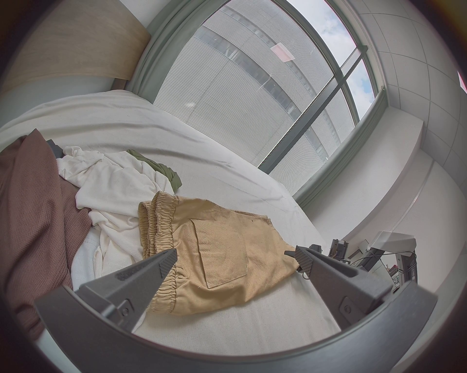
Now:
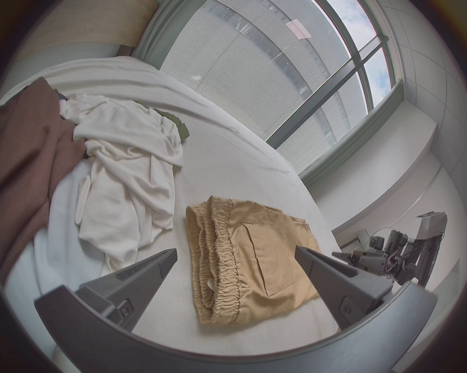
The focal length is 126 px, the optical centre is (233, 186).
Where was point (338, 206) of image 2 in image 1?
[338, 219]
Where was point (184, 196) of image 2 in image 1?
hidden
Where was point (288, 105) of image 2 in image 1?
[278, 128]
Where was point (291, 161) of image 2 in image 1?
[286, 181]
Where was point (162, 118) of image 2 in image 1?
[155, 173]
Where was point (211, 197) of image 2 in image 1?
moved
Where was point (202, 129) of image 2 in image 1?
[195, 170]
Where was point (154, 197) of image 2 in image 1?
hidden
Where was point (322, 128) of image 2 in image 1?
[313, 146]
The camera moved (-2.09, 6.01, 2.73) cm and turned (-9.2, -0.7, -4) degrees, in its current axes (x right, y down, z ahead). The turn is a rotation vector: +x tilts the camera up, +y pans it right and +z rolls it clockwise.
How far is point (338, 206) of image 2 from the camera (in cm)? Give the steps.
In image 1: (338, 219)
Lens distortion: too large to triangulate
Estimated depth ≈ 149.9 cm
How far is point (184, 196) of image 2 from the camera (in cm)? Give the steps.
In image 1: hidden, so can't triangulate
Estimated depth ≈ 19.9 cm
